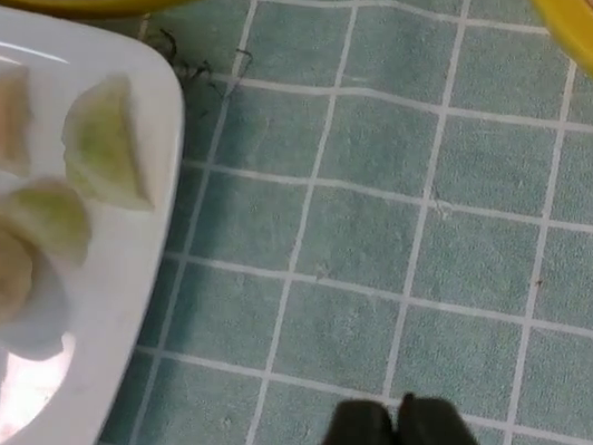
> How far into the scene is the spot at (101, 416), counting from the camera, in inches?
About 15.2 in
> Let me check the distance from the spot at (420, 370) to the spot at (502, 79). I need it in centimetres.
About 12.1 cm
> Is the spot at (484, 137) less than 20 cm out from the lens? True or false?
False
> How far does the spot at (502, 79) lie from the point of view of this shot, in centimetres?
About 40.0 cm
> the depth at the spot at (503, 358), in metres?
About 0.370 m
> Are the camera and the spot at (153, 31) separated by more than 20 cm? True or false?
True
